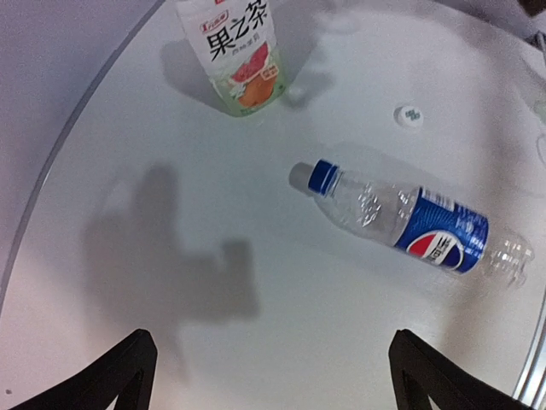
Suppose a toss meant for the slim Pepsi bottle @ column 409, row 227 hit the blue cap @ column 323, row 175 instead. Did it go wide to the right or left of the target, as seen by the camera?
left
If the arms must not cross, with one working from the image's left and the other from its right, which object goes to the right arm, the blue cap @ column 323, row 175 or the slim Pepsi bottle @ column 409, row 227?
the slim Pepsi bottle
